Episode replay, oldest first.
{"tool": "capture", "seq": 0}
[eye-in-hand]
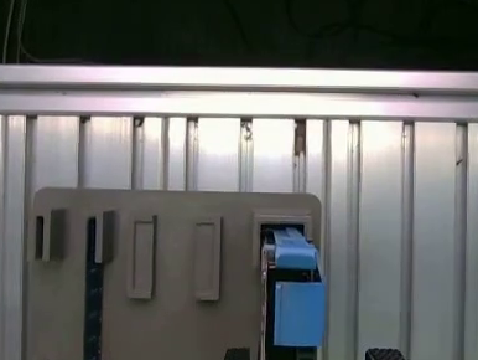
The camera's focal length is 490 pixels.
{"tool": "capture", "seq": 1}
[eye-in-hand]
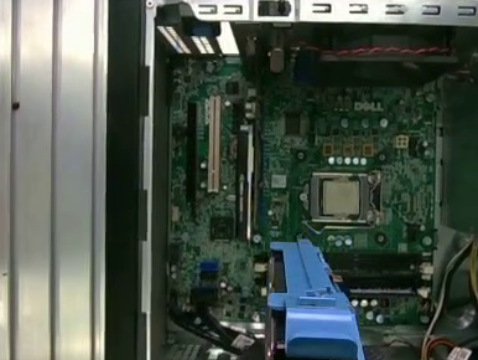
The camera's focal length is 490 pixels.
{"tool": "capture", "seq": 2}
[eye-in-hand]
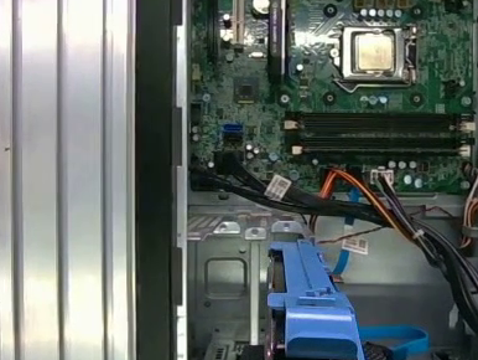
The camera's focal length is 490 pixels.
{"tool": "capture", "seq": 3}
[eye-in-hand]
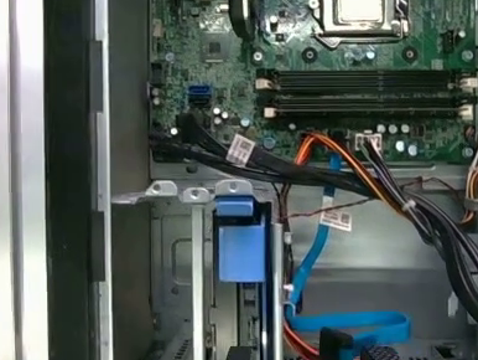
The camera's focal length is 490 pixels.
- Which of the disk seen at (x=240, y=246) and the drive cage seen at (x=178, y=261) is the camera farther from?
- the drive cage
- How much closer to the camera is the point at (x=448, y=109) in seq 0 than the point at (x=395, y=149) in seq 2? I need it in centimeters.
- 5.9 cm
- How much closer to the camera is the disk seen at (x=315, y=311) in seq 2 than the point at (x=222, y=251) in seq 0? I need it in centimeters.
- 22.4 cm
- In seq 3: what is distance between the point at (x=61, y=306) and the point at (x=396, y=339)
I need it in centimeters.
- 15.2 cm
